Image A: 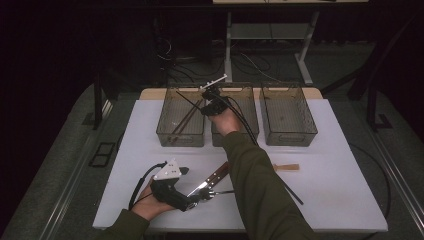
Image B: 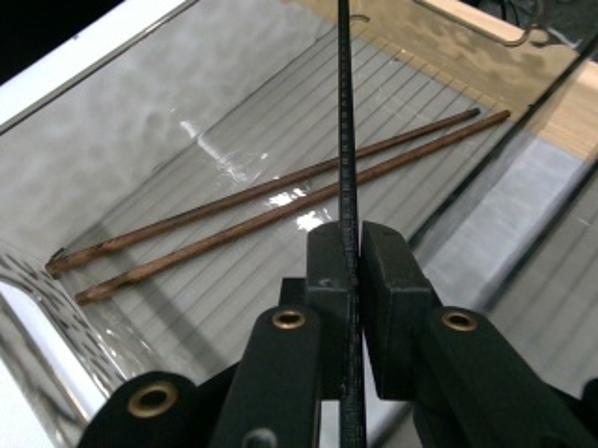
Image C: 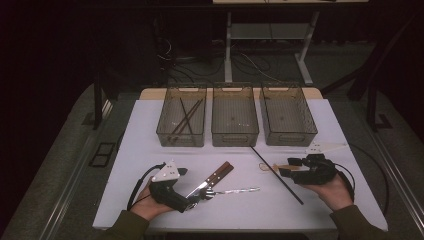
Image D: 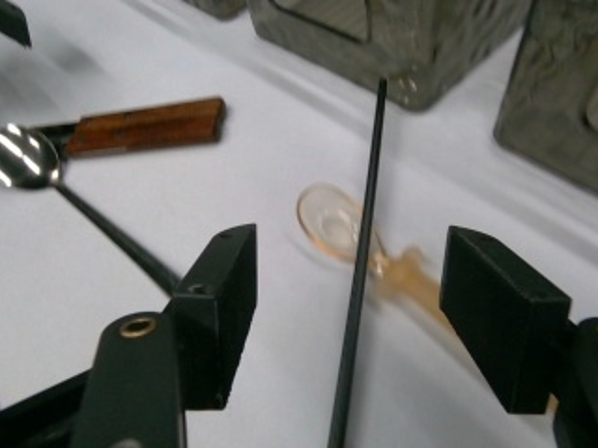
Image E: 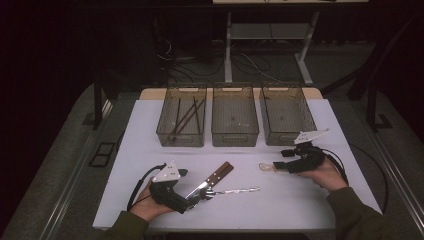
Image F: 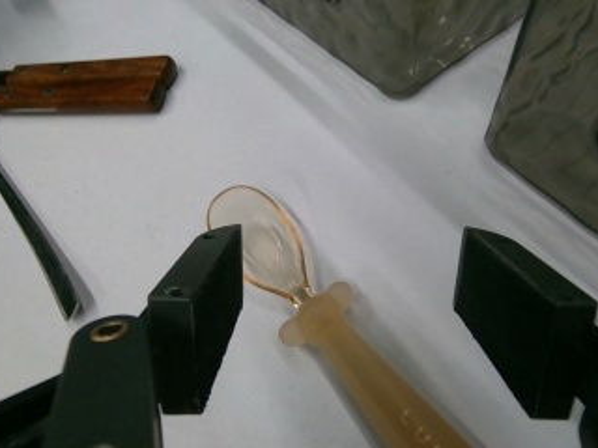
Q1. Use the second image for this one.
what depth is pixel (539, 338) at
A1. Pixel (539, 338) is at a depth of 6.9 inches.

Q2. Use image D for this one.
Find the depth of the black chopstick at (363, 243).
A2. From the lens, the black chopstick at (363, 243) is about 6.8 inches away.

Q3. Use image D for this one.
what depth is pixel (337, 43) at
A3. The distance from the camera to pixel (337, 43) is 9.0 inches.

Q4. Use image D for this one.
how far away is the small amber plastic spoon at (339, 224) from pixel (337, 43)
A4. In the real scene, pixel (337, 43) and the small amber plastic spoon at (339, 224) are separated by 4.3 inches, point to point.

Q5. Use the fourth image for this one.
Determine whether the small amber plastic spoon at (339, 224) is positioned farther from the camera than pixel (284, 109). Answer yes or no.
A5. No

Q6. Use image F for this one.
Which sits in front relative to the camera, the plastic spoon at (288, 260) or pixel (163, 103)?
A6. Checking the plastic spoon at (288, 260) against pixel (163, 103), the one with less depth is the plastic spoon at (288, 260).

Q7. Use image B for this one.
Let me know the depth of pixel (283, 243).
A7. The distance between the lens and pixel (283, 243) is 8.3 inches.

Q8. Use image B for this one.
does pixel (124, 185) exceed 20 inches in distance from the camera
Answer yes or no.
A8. No

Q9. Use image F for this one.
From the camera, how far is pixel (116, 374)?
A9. Pixel (116, 374) sits 2.1 inches from the camera.

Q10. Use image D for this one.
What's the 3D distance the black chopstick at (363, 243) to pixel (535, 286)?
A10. Going straight from the black chopstick at (363, 243) to pixel (535, 286) covers 4.0 inches.

